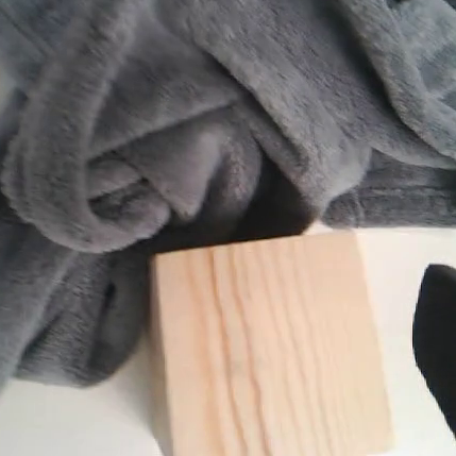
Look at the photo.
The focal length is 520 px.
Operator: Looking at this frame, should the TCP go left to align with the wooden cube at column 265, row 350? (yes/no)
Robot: no
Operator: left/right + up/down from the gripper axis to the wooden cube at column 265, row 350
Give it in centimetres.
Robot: 2.3 centimetres to the right, 4.5 centimetres down
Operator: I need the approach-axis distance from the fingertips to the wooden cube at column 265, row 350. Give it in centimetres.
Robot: roughly 4.9 centimetres
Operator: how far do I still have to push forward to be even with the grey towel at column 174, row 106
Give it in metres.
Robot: roughly 0.082 metres
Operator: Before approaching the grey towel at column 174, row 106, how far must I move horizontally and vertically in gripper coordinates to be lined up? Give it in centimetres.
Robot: 0.8 centimetres to the left, 3.3 centimetres up
